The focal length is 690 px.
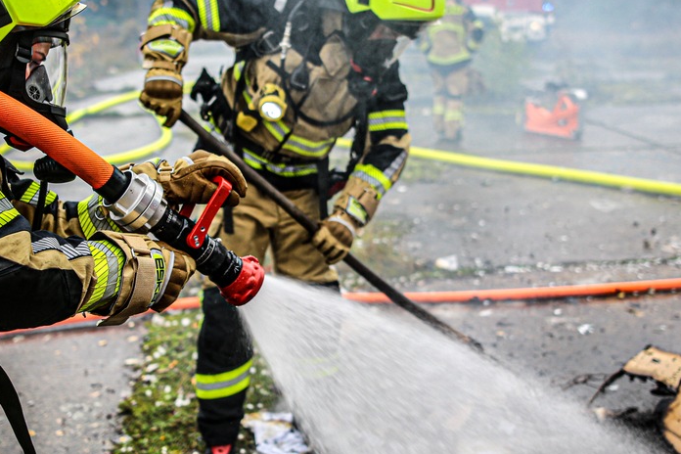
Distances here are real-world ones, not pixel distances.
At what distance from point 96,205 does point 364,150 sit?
1.76 meters

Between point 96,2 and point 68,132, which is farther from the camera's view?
point 96,2

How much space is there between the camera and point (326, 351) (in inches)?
126

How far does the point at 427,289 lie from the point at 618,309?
1283 mm

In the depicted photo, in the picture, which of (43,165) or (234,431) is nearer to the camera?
(43,165)

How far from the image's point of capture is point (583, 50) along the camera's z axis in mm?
21319

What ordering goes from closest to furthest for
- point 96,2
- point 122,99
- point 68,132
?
point 68,132, point 122,99, point 96,2

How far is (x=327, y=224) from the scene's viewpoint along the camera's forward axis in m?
3.22

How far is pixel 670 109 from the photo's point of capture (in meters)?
12.3

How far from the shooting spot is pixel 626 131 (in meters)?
10.4

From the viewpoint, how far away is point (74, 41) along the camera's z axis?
670 inches

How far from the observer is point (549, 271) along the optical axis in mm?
5346

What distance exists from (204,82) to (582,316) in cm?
285

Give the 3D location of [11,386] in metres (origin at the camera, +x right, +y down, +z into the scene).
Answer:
(-0.88, 0.43, 1.80)

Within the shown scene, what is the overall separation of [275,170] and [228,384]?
3.42ft

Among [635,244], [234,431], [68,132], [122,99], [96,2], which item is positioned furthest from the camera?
[96,2]

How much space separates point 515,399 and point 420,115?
927cm

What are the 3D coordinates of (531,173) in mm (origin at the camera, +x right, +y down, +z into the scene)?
(2107, -587, 7753)

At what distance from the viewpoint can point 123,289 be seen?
1.69 m

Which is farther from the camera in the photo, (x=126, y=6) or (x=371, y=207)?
(x=126, y=6)

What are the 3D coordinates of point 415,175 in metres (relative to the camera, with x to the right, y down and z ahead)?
(0.85, -0.59, 7.98)

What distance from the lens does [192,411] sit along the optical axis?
3.49 metres

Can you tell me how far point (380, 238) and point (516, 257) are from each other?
1.15 meters
